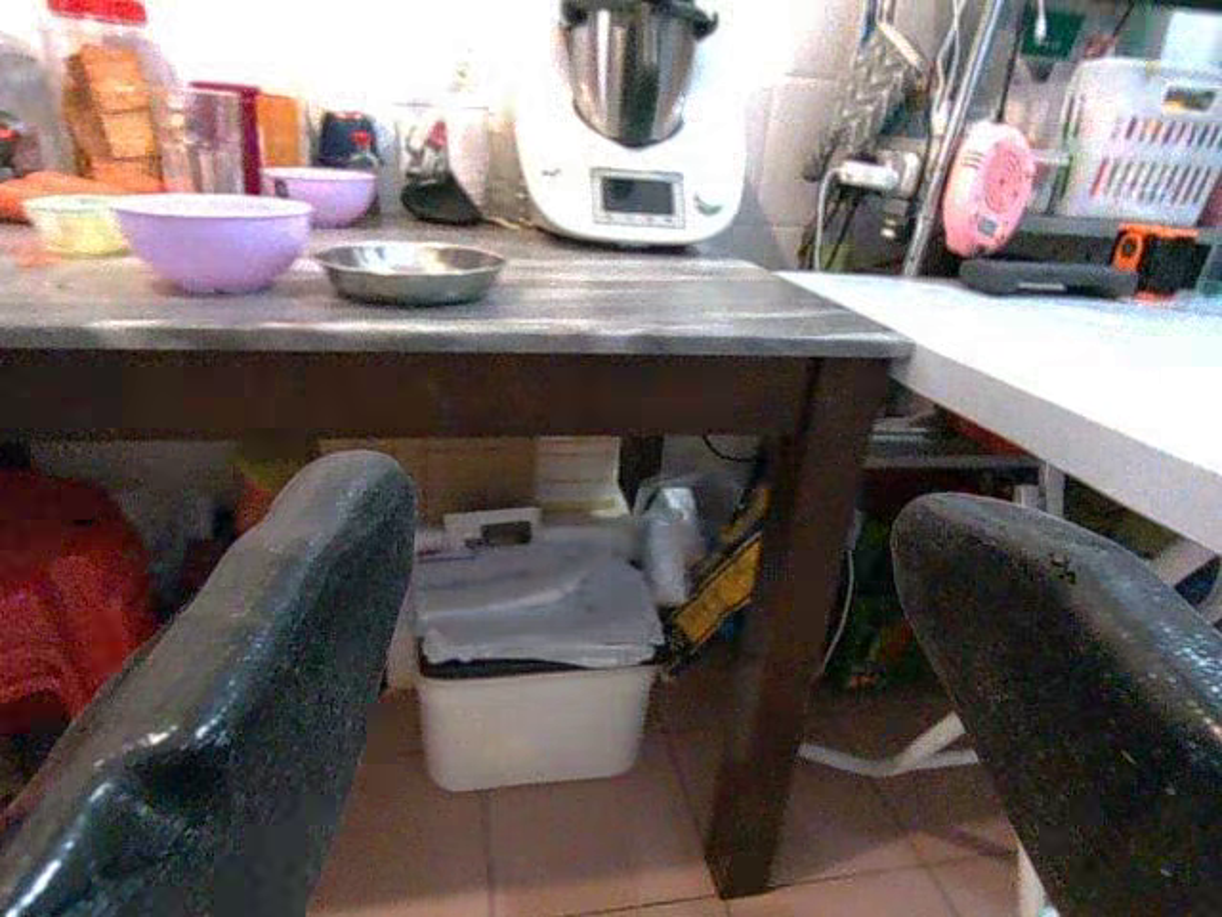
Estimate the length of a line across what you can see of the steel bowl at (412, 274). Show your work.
True size ≈ 12.9 cm
Endpoints: (329, 274), (497, 274)
Apparent size = 497 - 329 = 168 px
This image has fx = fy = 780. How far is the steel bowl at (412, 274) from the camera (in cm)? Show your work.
Depth = focal length * true size / apparent size = 780 * 12.9 / 168 = 59.9 cm
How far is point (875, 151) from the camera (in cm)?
107.1
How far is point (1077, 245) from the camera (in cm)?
102.1
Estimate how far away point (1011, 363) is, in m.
0.588
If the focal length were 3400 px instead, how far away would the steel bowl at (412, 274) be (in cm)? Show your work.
Depth = focal length * true size / apparent size = 3400 * 12.9 / 168 = 261.1 cm
